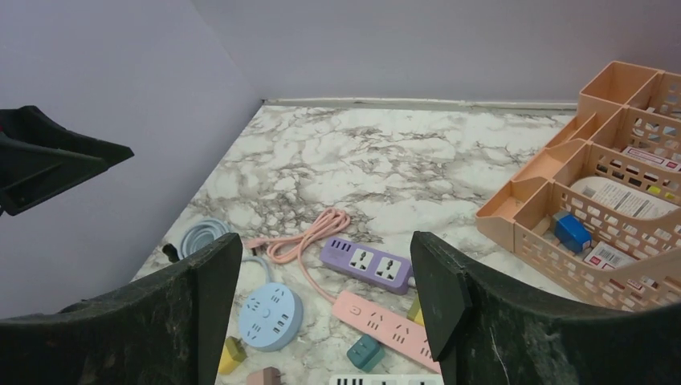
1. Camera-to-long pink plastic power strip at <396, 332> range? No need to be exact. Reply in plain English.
Around 480mm.
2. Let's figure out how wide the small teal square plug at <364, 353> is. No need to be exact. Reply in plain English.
Around 42mm, I'd say.
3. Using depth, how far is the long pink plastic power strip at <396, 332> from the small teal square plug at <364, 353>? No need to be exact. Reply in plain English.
The distance is about 52mm.
